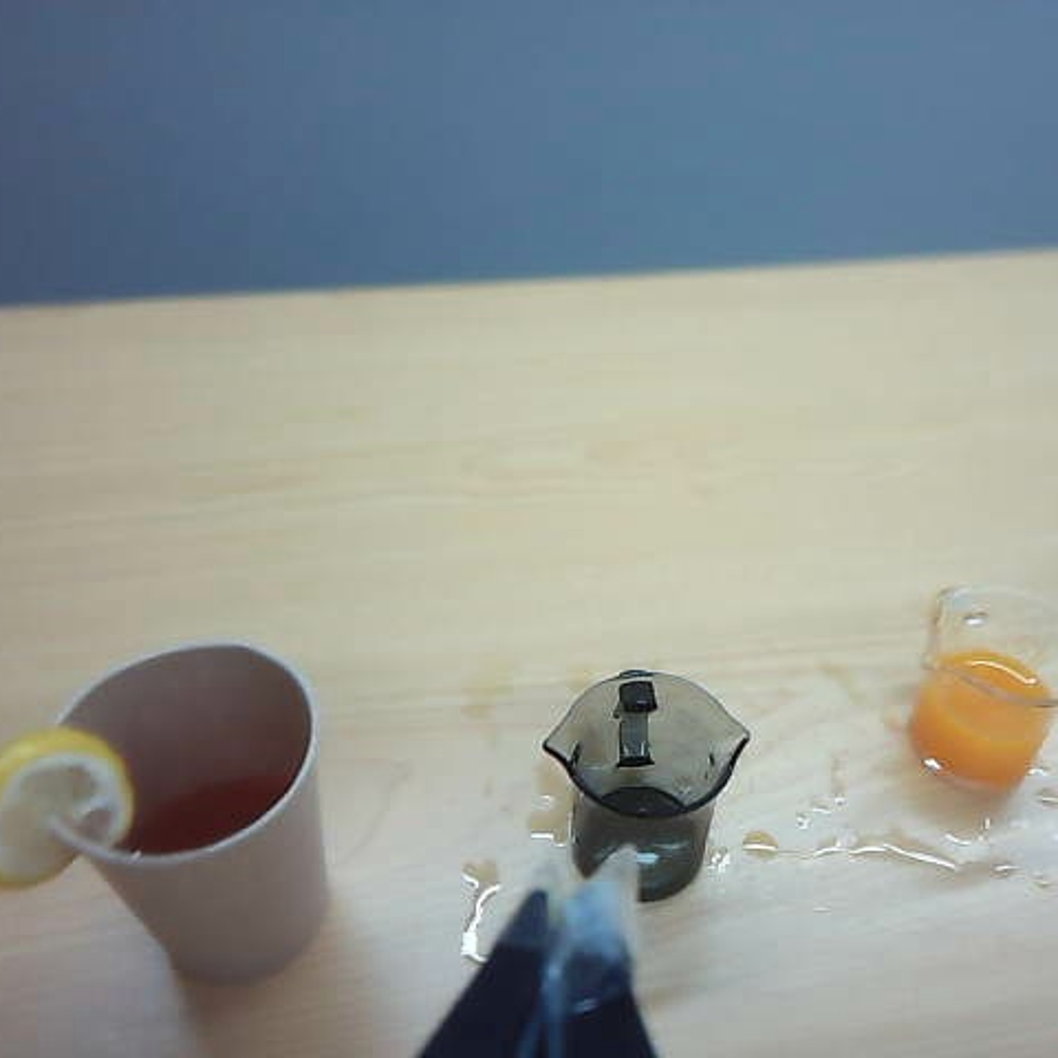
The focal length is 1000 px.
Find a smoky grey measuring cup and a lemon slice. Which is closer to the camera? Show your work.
Smoky grey measuring cup: pixel (642, 776), depth ≈ 36.1 cm
Lemon slice: pixel (40, 805), depth ≈ 26.0 cm
Depths: 26.0 < 36.1
Closer to the camera: lemon slice
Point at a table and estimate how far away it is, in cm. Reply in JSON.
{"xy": [596, 488], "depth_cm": 52.4}
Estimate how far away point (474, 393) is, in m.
0.578
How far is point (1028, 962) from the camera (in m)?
0.350
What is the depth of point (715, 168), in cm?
143.4
